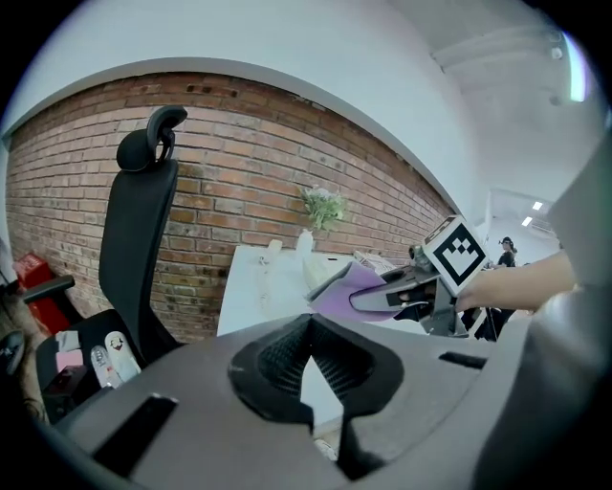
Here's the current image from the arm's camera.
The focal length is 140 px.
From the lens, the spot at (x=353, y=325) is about 8.2 cm away.
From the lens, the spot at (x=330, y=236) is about 75.3 cm away.
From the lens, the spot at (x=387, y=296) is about 16.9 cm away.
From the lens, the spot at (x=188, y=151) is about 40.5 cm away.
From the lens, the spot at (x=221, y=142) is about 44.2 cm away.
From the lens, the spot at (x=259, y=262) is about 47.6 cm away.
